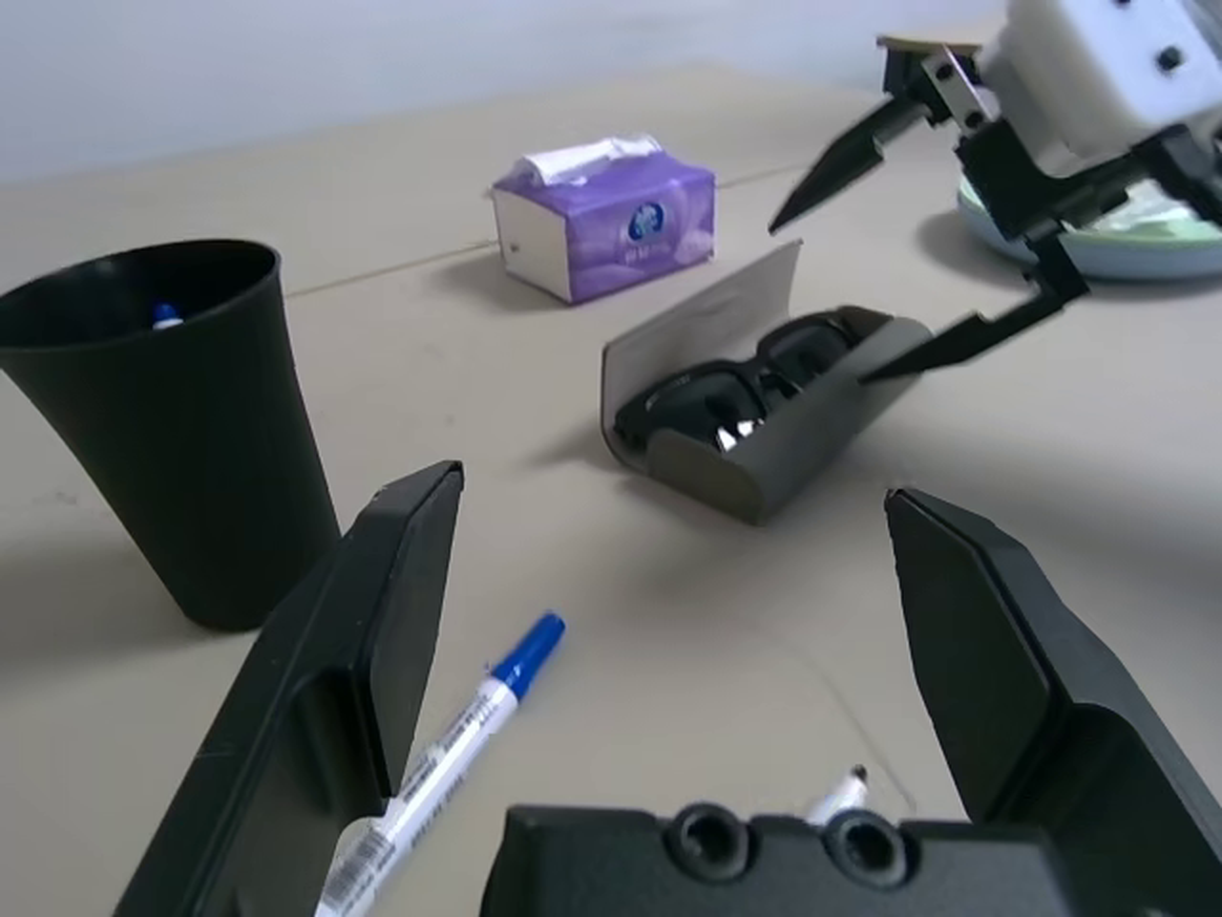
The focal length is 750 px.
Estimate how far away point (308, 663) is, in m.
0.077
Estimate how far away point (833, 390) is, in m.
0.335
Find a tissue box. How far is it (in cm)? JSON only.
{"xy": [602, 214], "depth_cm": 46.1}
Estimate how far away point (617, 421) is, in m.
0.339
